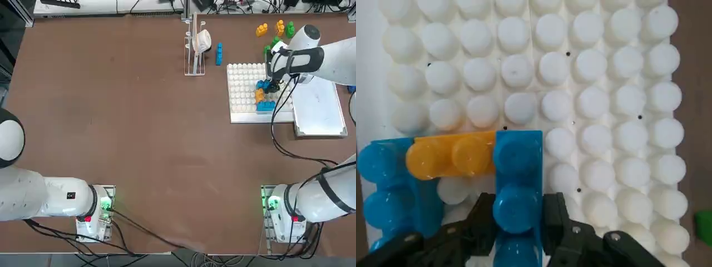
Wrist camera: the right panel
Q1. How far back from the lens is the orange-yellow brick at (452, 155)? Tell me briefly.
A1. Around 141 millimeters.

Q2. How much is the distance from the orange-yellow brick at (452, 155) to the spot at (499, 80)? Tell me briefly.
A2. The distance is about 80 millimeters.

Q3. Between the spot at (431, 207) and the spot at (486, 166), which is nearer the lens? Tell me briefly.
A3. I'd say the spot at (486, 166).

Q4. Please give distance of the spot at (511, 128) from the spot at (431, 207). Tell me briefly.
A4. I get 92 millimeters.

